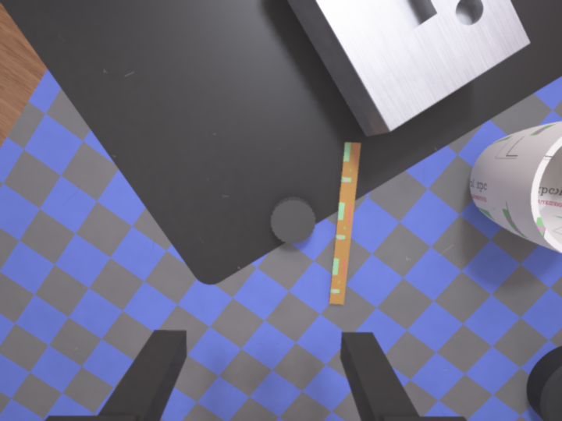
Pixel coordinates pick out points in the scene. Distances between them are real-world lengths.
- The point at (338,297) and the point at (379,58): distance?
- Approx. 19.8 centimeters
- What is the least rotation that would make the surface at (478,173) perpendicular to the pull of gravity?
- Approx. 80°
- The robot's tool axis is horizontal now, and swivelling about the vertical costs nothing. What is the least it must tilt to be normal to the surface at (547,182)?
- Approx. 90°
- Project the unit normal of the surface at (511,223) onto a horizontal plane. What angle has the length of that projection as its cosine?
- Approx. 3°
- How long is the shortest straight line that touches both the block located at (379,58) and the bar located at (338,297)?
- Approx. 0.8 centimeters
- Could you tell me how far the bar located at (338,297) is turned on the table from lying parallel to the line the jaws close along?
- Approx. 88°
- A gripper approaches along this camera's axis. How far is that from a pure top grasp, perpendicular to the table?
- Approx. 10°
